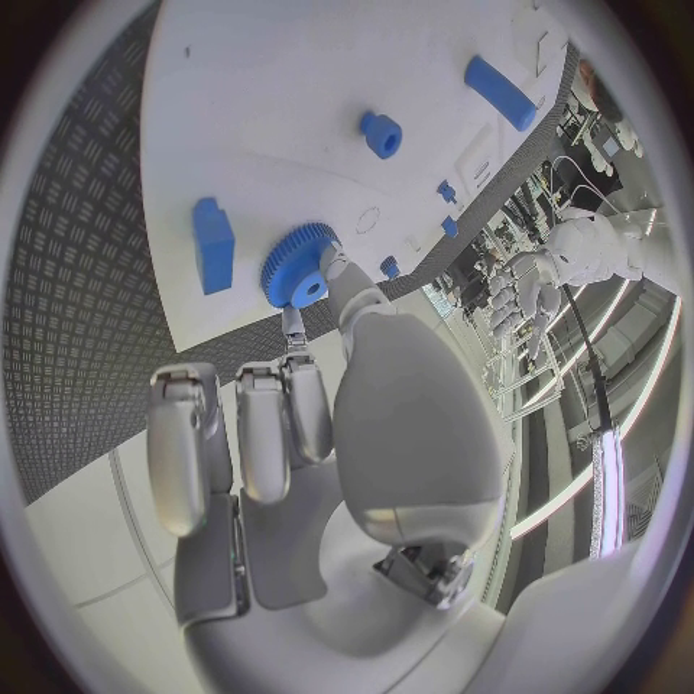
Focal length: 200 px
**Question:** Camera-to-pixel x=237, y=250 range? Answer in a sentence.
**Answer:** Pixel x=237, y=250 appears at a camera distance of 0.092 metres.

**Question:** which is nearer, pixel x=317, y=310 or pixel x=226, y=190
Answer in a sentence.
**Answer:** Comparing pixel x=317, y=310 with pixel x=226, y=190, the nearer to the camera is pixel x=226, y=190.

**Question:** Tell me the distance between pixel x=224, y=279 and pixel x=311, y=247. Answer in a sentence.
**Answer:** The distance of pixel x=224, y=279 from pixel x=311, y=247 is about 0.062 metres.

